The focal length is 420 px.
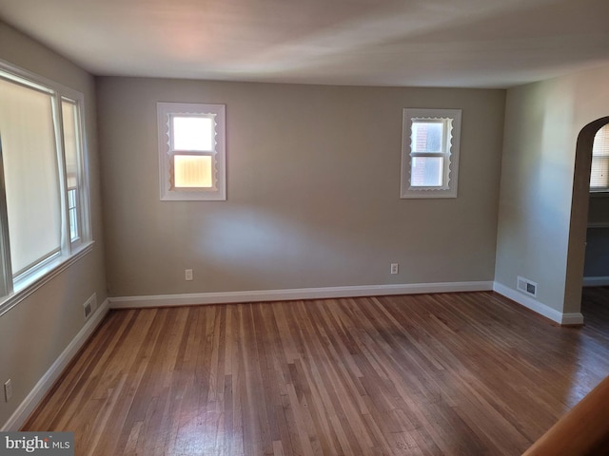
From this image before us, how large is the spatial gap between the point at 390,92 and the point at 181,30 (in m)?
2.75

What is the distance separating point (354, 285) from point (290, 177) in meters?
1.51

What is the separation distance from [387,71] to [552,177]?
6.65 ft

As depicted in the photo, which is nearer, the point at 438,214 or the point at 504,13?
the point at 504,13

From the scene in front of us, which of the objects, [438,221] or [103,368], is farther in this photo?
[438,221]

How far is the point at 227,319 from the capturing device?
4.27 m

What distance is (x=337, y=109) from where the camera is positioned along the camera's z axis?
4.64 metres

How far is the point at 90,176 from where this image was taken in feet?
13.1

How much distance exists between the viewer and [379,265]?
197 inches

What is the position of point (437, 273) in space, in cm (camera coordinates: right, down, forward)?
(164, 56, 514)

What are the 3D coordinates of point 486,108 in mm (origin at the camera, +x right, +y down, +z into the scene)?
(2144, -1405, 4906)

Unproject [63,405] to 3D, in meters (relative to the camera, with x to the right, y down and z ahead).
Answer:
(-1.59, 1.17, 2.75)

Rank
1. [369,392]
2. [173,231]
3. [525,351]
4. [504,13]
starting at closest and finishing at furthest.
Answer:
[504,13] < [369,392] < [525,351] < [173,231]

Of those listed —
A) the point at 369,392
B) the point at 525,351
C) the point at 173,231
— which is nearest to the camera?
the point at 369,392

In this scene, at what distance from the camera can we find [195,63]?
3.54 m

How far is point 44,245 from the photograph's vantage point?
305 centimetres

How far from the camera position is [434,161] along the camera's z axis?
195 inches

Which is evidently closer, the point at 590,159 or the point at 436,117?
the point at 590,159

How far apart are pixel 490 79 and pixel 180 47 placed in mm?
3039

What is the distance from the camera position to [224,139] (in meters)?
4.44

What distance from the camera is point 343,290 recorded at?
4973mm

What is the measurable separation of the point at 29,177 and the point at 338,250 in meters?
3.12

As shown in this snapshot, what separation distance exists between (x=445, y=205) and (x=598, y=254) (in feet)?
7.40
